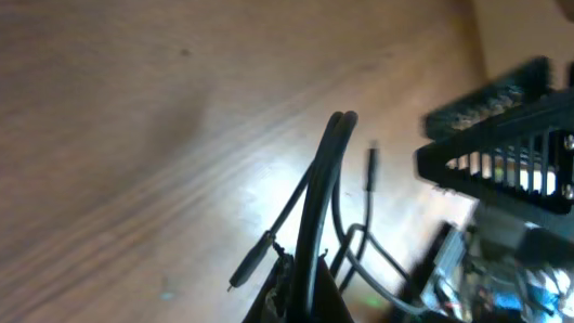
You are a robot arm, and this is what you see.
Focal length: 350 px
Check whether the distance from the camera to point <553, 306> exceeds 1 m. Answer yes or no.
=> yes
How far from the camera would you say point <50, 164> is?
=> 0.2 m
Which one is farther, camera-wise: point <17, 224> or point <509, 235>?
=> point <509, 235>
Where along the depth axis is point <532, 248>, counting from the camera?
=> 2.1 m
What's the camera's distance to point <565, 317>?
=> 2.0 m
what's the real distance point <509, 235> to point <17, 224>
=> 3.0 m
